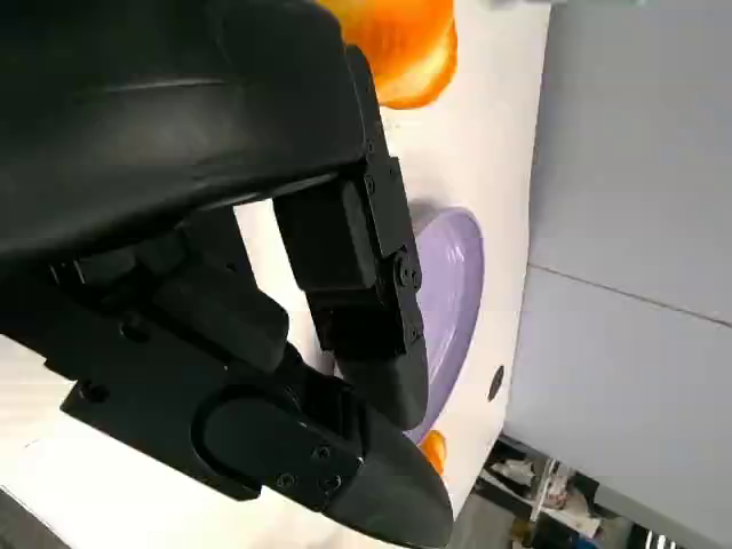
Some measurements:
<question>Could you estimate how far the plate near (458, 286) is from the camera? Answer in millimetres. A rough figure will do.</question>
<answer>378</answer>
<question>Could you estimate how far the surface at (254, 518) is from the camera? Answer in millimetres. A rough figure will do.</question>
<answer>248</answer>
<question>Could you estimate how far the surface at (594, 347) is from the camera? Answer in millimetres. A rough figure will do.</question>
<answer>602</answer>
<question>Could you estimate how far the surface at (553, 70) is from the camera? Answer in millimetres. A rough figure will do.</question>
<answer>468</answer>
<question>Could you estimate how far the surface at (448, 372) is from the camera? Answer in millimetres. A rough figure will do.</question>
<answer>388</answer>
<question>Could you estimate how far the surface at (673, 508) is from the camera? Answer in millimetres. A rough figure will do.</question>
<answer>644</answer>
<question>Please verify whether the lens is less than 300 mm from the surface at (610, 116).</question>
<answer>no</answer>
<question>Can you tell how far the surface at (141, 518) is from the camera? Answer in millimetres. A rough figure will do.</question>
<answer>183</answer>
